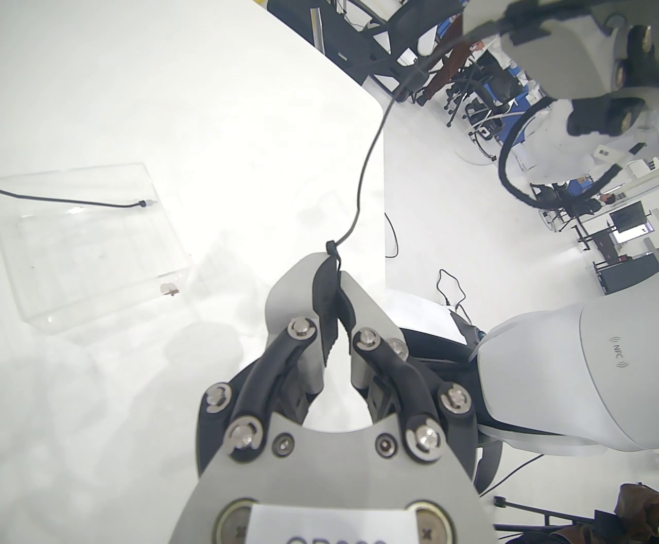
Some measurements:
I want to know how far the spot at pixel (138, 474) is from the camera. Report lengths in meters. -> around 0.148 meters
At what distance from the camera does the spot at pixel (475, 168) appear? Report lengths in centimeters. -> around 274.9 centimeters
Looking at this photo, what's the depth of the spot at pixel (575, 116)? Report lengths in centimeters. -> around 9.1 centimeters
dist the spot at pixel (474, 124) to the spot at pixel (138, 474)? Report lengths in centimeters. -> around 397.6 centimeters
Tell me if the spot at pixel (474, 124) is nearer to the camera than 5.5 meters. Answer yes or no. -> yes
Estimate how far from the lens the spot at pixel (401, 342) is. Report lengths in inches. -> around 3.5 inches
